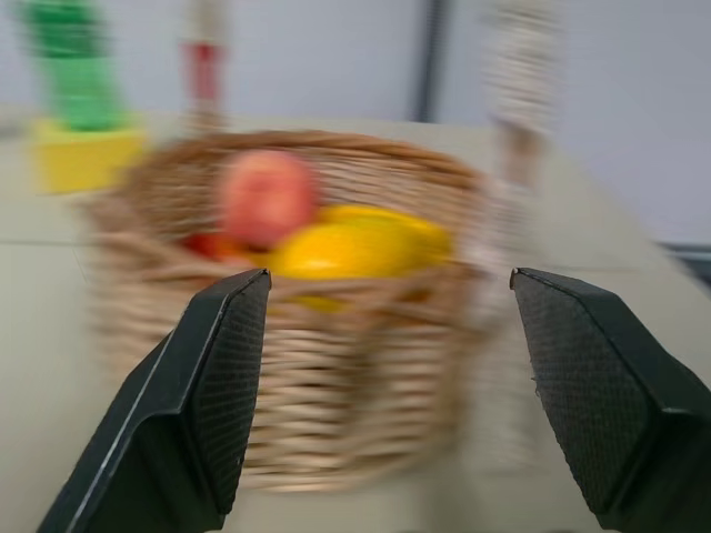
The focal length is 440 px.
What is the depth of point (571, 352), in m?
0.075
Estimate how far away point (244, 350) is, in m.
0.081
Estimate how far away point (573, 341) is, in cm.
7.5
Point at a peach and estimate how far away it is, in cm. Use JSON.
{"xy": [268, 191], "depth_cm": 25.0}
